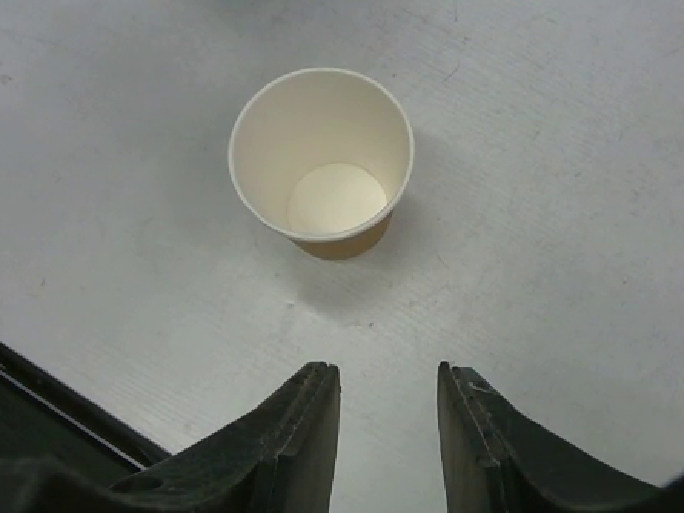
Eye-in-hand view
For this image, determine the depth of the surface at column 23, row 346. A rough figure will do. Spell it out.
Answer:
thirty-seven centimetres
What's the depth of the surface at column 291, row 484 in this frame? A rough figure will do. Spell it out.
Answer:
nine centimetres
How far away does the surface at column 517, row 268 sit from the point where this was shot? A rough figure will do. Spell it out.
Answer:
thirty-five centimetres
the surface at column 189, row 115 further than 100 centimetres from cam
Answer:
no
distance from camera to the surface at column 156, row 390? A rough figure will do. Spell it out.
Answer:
thirty-six centimetres
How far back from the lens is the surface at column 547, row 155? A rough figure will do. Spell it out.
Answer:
thirty-seven centimetres
